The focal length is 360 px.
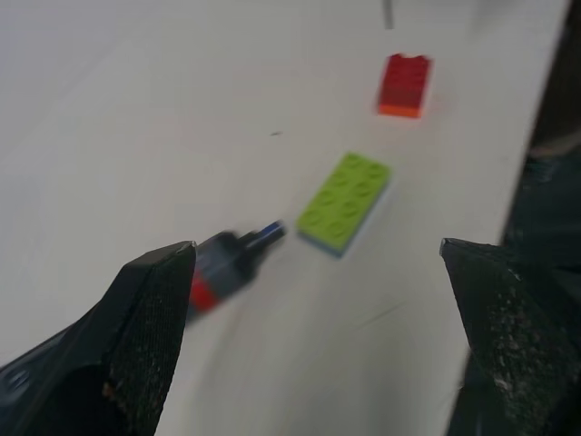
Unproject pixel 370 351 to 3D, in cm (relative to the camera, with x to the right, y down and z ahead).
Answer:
(4.1, 6.9, 18.3)

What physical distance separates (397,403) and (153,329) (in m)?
0.142

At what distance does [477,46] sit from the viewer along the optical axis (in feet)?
0.927

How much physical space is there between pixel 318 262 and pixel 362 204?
0.143 ft

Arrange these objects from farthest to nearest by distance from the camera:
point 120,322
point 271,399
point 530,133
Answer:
point 530,133 > point 271,399 > point 120,322

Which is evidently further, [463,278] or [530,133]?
[530,133]

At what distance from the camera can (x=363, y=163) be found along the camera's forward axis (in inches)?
8.94

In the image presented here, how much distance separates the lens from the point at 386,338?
0.608 feet

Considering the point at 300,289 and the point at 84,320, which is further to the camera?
the point at 300,289

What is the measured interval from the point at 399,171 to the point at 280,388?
151mm

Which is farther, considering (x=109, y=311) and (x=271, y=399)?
(x=271, y=399)

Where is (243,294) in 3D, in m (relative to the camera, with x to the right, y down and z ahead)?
(-0.028, 0.044, 0.209)

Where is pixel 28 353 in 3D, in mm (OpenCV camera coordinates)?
(-135, 69, 180)

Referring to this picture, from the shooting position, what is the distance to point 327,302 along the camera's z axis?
0.200 metres

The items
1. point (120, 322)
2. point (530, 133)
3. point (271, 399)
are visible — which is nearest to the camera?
point (120, 322)

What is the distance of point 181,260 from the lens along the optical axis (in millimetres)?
91

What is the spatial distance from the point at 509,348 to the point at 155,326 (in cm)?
7.2

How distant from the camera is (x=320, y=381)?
179mm

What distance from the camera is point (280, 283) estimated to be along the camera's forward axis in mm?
210

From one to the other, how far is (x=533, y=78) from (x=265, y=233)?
23.0 centimetres

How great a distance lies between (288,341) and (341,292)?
0.131 ft

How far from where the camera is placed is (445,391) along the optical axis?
169 mm

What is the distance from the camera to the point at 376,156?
245 mm
